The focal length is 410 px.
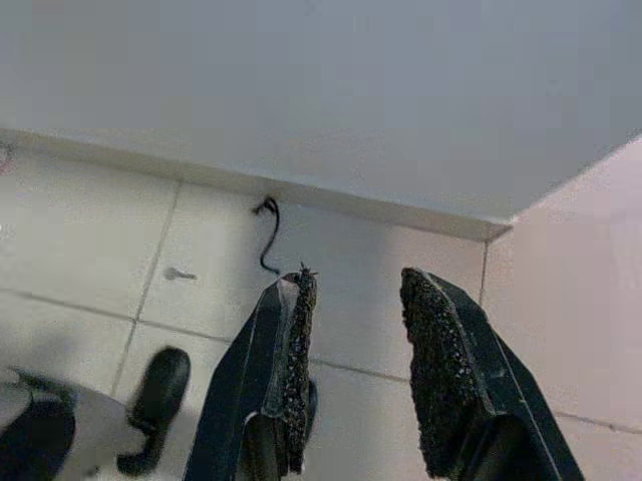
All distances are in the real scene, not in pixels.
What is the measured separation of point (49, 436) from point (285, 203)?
50.0cm

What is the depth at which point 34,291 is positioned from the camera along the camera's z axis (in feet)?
2.332

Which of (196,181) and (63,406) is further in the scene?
(196,181)

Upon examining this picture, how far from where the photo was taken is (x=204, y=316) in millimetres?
695

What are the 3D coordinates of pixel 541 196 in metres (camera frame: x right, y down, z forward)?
(0.299, -0.054, 0.554)

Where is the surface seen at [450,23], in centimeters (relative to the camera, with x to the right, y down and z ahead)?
(10.2, -17.0, 32.1)

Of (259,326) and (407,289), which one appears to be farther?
(407,289)

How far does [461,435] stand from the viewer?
0.073m

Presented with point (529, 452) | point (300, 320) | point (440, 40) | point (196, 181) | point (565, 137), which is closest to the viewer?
point (529, 452)

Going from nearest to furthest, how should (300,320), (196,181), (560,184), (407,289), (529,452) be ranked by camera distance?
(529,452), (300,320), (407,289), (560,184), (196,181)

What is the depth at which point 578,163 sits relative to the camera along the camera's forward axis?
0.461 meters

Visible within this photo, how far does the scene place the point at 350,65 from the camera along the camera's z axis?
0.388 m

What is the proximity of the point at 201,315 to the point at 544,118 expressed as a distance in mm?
579

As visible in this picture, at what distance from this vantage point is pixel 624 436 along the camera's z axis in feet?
2.087

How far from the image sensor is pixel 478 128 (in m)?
0.439

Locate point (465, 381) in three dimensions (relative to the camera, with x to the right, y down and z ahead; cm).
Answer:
(2.5, 2.6, 7.2)

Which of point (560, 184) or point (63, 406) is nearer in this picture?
point (63, 406)

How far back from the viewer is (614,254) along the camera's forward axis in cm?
72.9

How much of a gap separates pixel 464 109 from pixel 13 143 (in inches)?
33.47

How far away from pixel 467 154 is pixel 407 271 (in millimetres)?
419

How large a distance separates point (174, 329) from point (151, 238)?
0.563 ft

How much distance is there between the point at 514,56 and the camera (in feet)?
1.116

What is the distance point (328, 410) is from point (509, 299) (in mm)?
364
